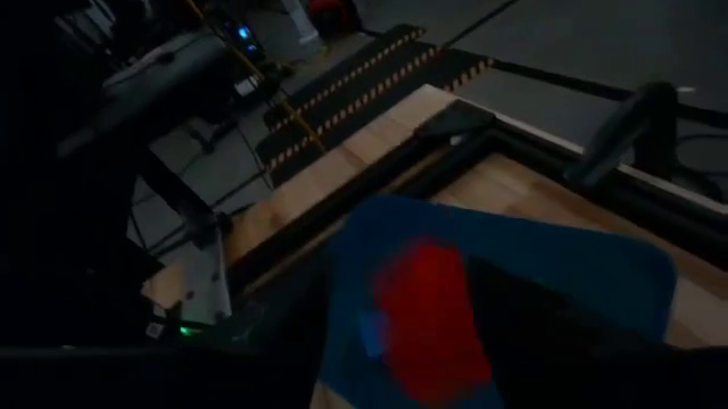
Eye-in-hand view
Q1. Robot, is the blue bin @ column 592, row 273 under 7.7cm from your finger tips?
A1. No

